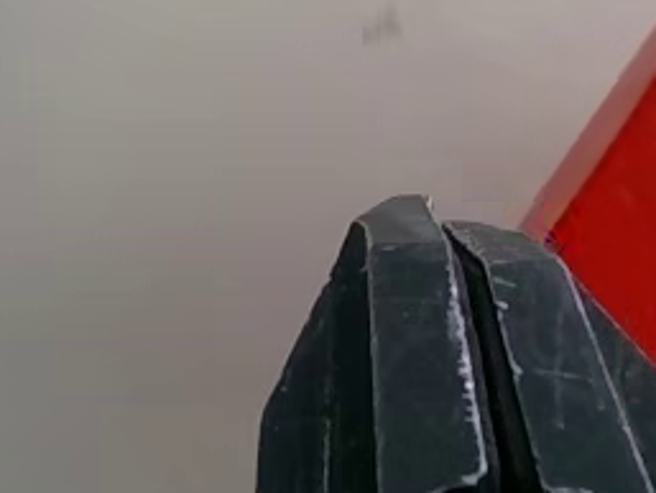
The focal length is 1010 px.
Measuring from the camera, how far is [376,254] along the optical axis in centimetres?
7.8

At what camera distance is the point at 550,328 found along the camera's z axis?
7.2 centimetres

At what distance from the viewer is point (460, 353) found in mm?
69

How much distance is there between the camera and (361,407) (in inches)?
2.61

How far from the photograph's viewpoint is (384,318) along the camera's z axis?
0.235 ft

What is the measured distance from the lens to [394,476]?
0.061 metres

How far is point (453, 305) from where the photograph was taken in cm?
7.2

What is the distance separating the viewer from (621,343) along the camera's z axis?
0.072m

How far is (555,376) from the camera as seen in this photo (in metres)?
0.068
